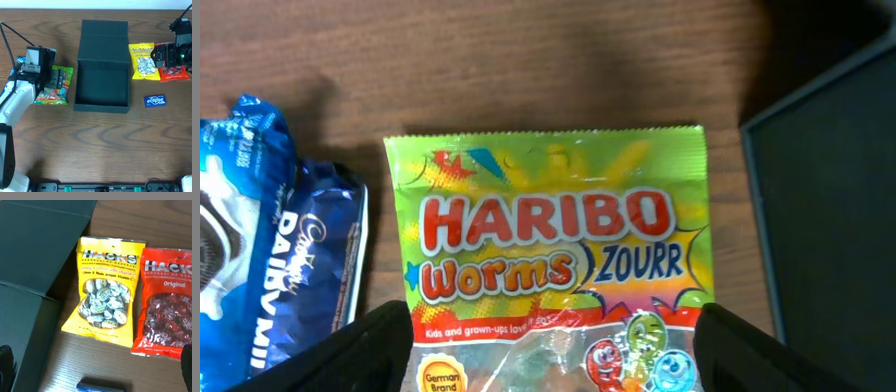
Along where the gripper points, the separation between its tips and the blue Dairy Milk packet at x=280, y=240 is 0.05 m.
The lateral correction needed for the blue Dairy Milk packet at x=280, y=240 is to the left.
